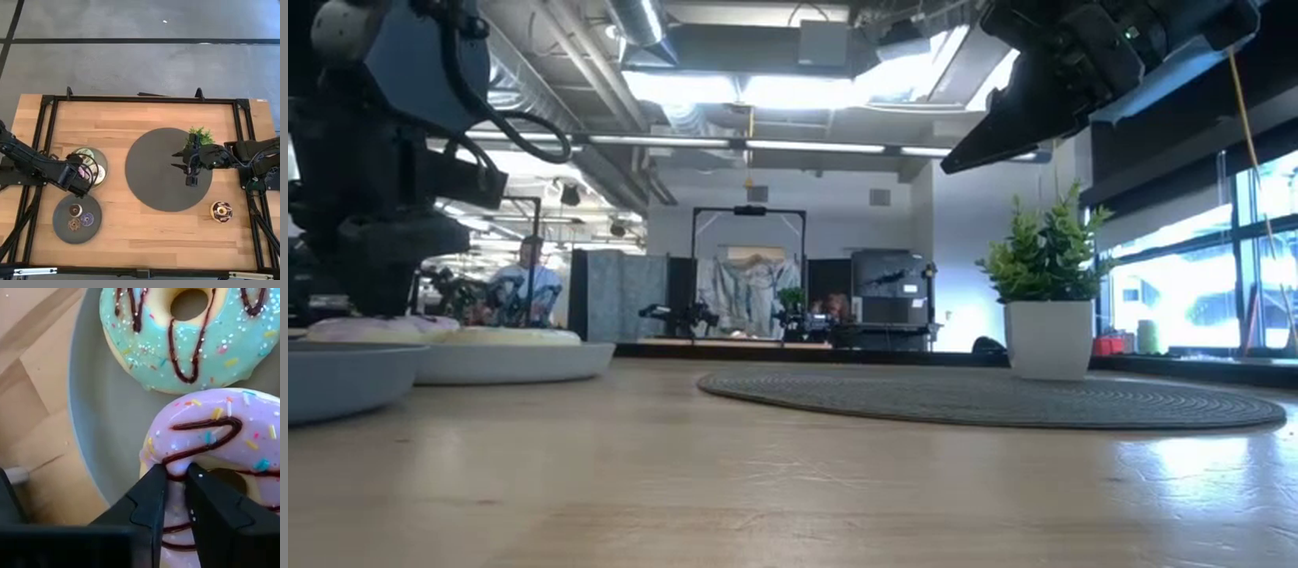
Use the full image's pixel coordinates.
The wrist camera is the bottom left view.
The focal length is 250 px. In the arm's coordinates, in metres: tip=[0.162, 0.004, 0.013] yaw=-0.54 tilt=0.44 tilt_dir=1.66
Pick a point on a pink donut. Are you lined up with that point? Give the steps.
Pink donut: pixel (266, 439)
Where the gripper would land: (182, 461)
Gap right in the picture ≈ 0.037 m
Gap up in the picture ≈ 0.015 m
Picture right, in the arm's axes = (cos(yaw), sin(yaw)) = (cos(-0.54), sin(-0.54)) = (0.858, -0.514)
Picture up, in the arm's axes = (-sin(yaw), cos(yaw)) = (0.514, 0.858)
Move = gap right × picture right + gap up × picture up = 0.037 × (0.858, -0.514) + 0.015 × (0.514, 0.858) = (0.039, -0.006) m
Goal = tip + move = (0.162, 0.004) + (0.039, -0.006) = (0.201, -0.002) m
Distance to move = √(0.039² + (-0.006)²) = 0.039 m
Lined up (within 0.02 m)? 0.039 ≥ 0.02, so no
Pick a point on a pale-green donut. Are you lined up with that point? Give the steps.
Pale-green donut: pixel (204, 334)
Where the gripper would land: (182, 461)
Gap right in the picture ≈ 0.016 m
Gap up in the picture ≈ 0.056 m
Picture right, in the arm's axes = (cos(yaw), sin(yaw)) = (cos(-0.54), sin(-0.54)) = (0.858, -0.514)
Picture up, in the arm's axes = (-sin(yaw), cos(yaw)) = (0.514, 0.858)
Move = gap right × picture right + gap up × picture up = 0.016 × (0.858, -0.514) + 0.056 × (0.514, 0.858) = (0.043, 0.040) m
Goal = tip + move = (0.162, 0.004) + (0.043, 0.040) = (0.205, 0.044) m
Distance to move = √(0.043² + 0.040²) = 0.059 m
Lined up (within 0.02 m)? 0.059 ≥ 0.02, so no
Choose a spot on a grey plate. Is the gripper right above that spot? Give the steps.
Grey plate: pixel (91, 420)
Where the gripper would land: (182, 461)
Gap right in the picture ≈ -0.051 m
Gap up in the picture ≈ 0.025 m
Picture right, in the arm's axes = (cos(yaw), sin(yaw)) = (cos(-0.54), sin(-0.54)) = (0.858, -0.514)
Picture up, in the arm's axes = (-sin(yaw), cos(yaw)) = (0.514, 0.858)
Move = gap right × picture right + gap up × picture up = -0.051 × (0.858, -0.514) + 0.025 × (0.514, 0.858) = (-0.031, 0.048) m
Goal = tip + move = (0.162, 0.004) + (-0.031, 0.048) = (0.131, 0.052) m
Distance to move = √((-0.031)² + 0.048²) = 0.057 m
Lined up (within 0.02 m)? 0.057 ≥ 0.02, so no
